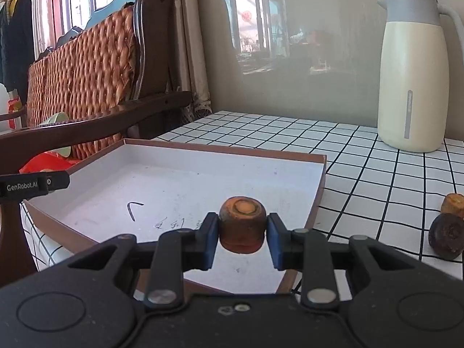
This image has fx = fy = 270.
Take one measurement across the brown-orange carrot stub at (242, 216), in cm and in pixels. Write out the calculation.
Real span ≈ 3.1 cm
Opposite edges: (240, 253), (244, 196)
Span in pixels = √((244 − 240)² + (253 − 196)²) = 57 px
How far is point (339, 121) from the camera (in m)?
0.599
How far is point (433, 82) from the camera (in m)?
0.343
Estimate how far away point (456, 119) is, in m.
0.429
